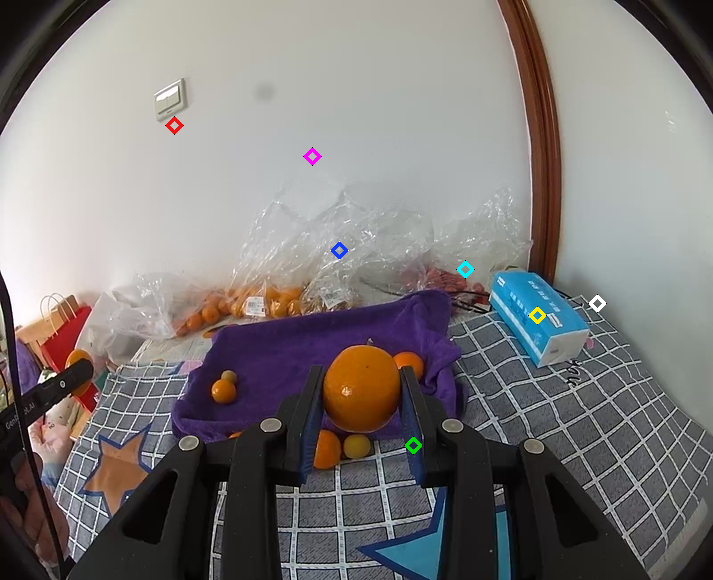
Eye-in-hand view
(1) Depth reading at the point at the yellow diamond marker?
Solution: Roughly 11.7 inches from the viewpoint.
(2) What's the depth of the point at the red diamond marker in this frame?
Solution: 15.7 inches.
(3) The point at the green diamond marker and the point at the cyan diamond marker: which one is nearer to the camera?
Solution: It looks like the point at the green diamond marker is nearer.
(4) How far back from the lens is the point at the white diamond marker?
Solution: 15.8 inches.
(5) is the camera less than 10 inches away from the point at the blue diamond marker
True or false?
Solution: false
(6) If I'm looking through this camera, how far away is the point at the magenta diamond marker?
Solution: The camera is 18.6 inches from the point at the magenta diamond marker.
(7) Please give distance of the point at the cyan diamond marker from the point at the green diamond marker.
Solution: They're about 18.3 inches apart.
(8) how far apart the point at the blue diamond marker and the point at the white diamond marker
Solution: The distance is about 20.5 inches.
